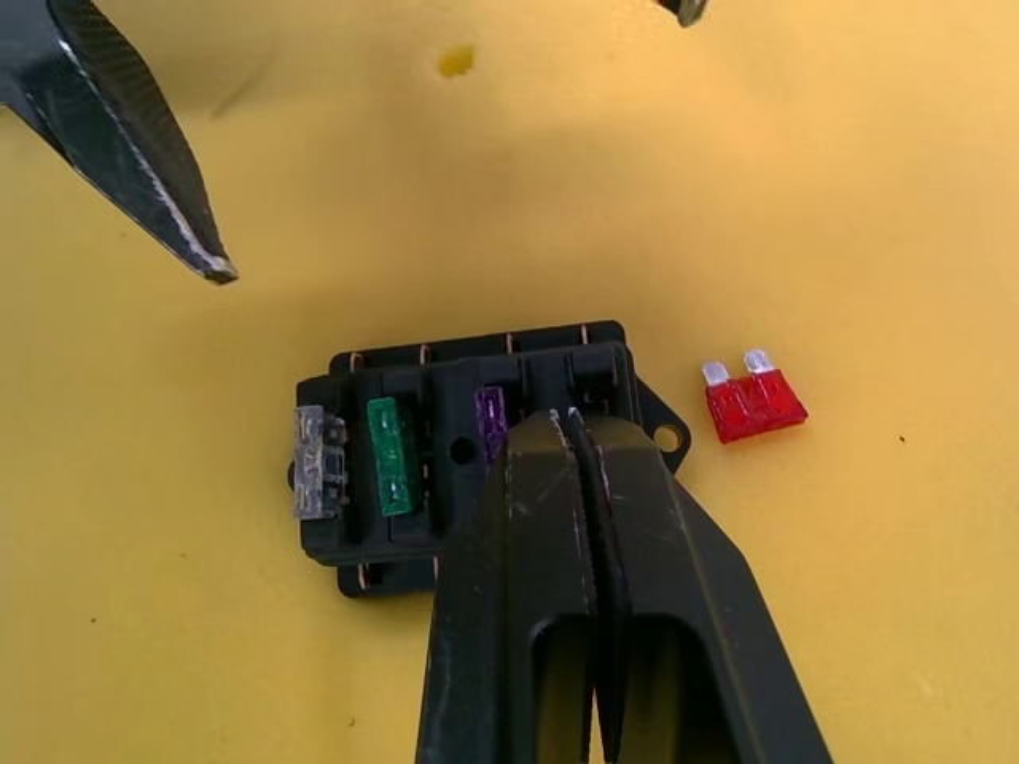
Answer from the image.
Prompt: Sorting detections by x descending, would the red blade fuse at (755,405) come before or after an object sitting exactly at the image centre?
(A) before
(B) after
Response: (A) before

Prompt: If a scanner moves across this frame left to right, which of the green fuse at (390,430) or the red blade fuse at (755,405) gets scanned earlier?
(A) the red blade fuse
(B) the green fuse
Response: (B) the green fuse

